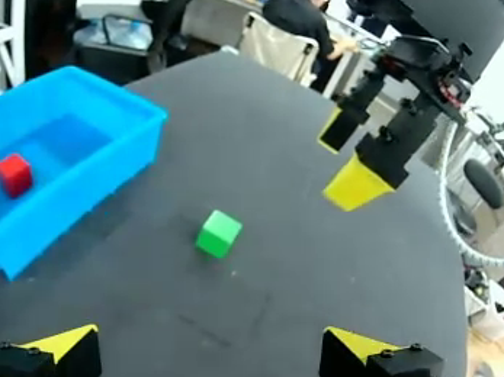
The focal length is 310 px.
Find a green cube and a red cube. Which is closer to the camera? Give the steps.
Green cube: at (221, 229), depth: about 28.7 cm
Red cube: at (15, 174), depth: about 25.3 cm
Depths: 25.3 < 28.7
Closer to the camera: red cube
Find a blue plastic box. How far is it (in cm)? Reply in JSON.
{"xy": [86, 135], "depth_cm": 35.8}
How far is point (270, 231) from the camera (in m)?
0.344
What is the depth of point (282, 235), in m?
0.345
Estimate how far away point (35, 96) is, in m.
0.308
